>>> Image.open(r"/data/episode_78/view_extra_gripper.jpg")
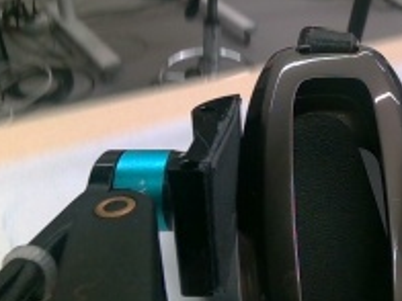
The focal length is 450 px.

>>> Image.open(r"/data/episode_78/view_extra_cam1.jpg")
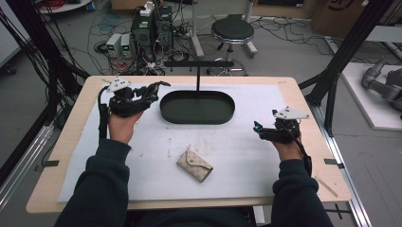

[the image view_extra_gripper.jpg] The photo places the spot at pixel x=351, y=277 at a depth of 9 centimetres.
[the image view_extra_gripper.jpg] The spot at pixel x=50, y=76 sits 158 centimetres from the camera.
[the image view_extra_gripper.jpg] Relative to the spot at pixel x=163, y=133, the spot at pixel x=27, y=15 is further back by 149 centimetres.
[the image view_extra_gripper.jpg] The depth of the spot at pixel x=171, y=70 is 155 centimetres.
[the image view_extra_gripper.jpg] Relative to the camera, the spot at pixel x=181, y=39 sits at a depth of 181 centimetres.
